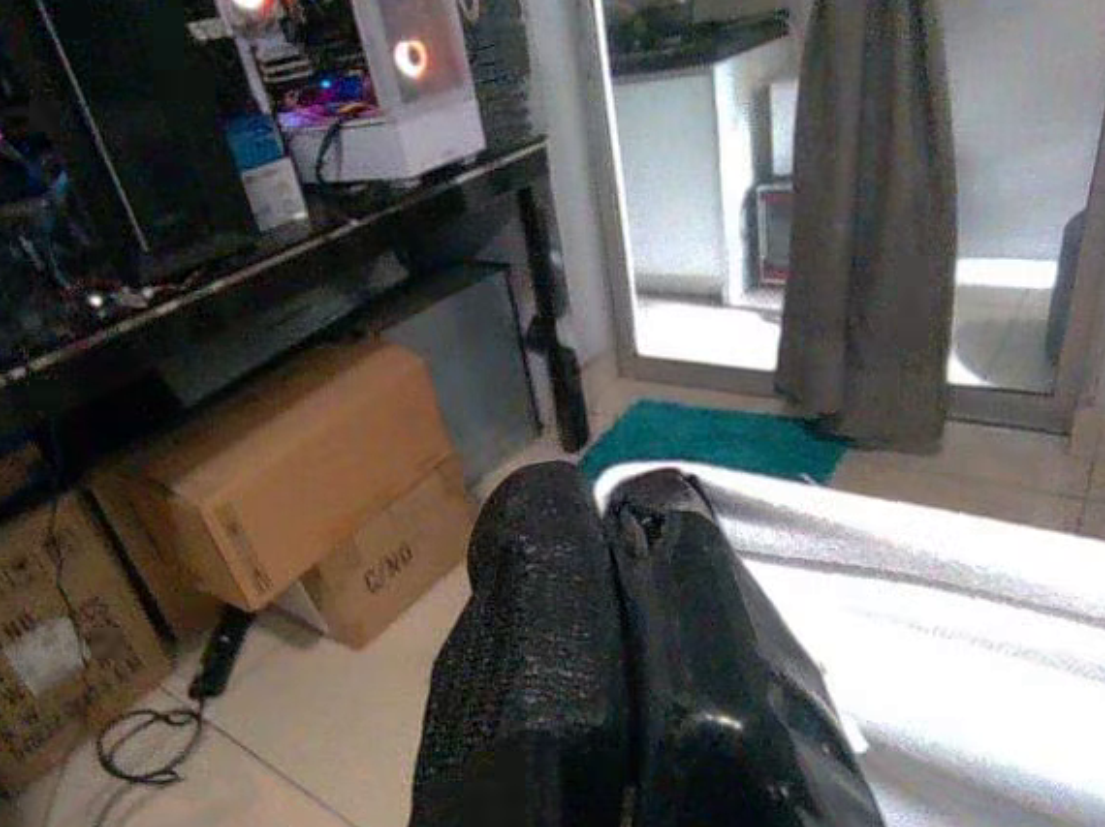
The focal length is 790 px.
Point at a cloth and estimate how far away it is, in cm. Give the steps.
Position in the image: (850, 208)
Opposite edges: (795, 205), (954, 214)
Apparent size = √((954 − 795)² + (214 − 205)²) = 159 px
Physical size ≈ 23.7 cm
Depth = focal length × physical size / apparent size = 790 × 23.7 / 159 = 117.8 cm
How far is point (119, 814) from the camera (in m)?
1.10
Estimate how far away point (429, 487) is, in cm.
132.1
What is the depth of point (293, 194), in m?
1.15
